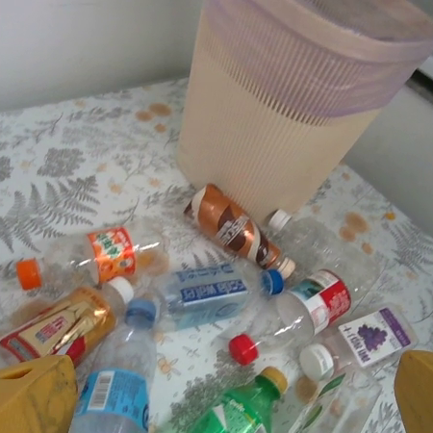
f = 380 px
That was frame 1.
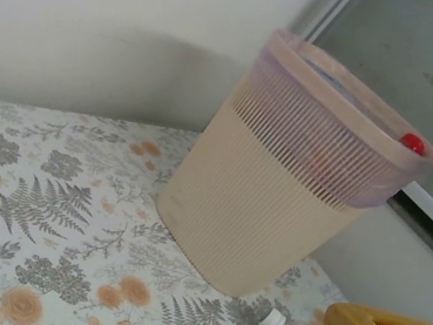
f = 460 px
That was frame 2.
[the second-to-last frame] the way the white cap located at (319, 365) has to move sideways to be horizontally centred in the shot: left.
